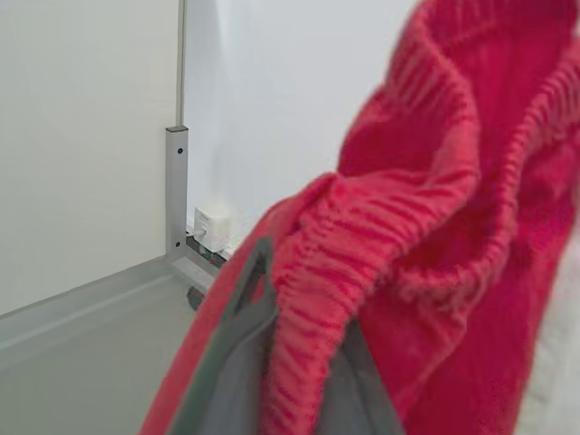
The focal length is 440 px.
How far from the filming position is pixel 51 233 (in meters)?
0.649

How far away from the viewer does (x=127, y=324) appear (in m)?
0.675

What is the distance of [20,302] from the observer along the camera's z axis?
62.1cm

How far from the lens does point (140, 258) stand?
82.3 centimetres

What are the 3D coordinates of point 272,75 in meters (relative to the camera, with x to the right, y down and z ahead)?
(-0.029, -0.217, 0.667)

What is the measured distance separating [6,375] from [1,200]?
231mm

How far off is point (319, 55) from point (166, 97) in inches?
12.15

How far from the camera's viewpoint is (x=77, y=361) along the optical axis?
596mm

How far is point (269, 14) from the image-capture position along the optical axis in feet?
2.094

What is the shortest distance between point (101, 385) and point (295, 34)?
0.550 meters

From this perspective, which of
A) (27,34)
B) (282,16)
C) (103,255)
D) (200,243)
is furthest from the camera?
(200,243)

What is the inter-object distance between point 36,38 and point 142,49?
184mm

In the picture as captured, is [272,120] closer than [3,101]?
No

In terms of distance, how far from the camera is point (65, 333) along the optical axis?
0.639m

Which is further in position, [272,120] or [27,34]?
[272,120]

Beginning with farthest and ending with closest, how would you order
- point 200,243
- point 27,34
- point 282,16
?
point 200,243 > point 282,16 > point 27,34

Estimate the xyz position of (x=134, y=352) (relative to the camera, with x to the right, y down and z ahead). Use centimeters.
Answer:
(-22.3, 19.2, 61.4)

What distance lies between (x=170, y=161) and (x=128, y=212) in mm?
120

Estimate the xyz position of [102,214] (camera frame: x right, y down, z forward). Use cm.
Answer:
(-31.6, -0.4, 72.9)

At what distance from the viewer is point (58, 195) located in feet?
2.103

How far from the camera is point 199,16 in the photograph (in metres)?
0.703

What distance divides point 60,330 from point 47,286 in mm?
71

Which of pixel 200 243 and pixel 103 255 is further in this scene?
pixel 200 243
